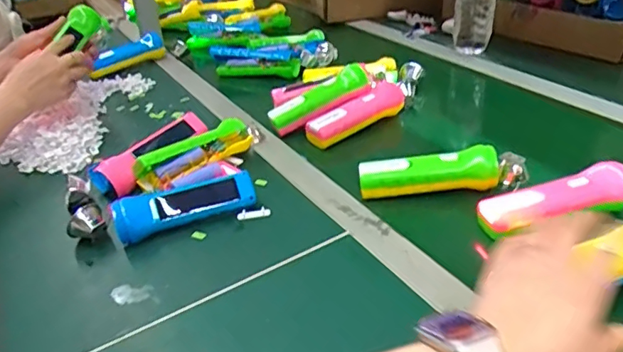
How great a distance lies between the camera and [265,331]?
0.47m

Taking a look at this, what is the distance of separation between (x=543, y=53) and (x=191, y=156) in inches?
25.70

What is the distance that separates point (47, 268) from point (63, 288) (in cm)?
4.5

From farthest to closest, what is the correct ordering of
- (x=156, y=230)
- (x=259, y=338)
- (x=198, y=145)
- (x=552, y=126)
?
(x=552, y=126)
(x=198, y=145)
(x=156, y=230)
(x=259, y=338)

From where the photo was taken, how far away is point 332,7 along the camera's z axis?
1.10 metres

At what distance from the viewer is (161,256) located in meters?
0.56

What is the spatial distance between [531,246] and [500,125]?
2.278ft

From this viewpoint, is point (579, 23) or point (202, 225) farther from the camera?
point (579, 23)

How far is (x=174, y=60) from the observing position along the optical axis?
101.1 cm

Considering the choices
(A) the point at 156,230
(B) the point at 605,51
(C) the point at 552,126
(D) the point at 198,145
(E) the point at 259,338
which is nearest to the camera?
(E) the point at 259,338

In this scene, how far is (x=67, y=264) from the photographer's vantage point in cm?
55.2

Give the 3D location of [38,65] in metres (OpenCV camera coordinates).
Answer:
(-0.357, -0.144, 0.683)

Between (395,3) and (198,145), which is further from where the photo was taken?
(395,3)

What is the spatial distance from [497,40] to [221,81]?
0.51 metres

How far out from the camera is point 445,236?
59.4cm

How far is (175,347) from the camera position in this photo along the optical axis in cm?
45.2

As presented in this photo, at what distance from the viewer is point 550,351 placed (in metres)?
0.34

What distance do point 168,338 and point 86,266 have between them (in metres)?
0.15

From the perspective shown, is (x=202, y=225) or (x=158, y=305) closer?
(x=158, y=305)

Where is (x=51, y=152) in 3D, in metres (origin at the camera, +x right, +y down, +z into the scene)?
(-0.371, -0.033, 0.745)

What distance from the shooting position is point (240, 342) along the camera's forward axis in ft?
1.52

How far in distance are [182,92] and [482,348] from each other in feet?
2.24

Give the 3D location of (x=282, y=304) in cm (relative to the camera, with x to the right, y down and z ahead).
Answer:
(-2.7, 12.1, 49.0)
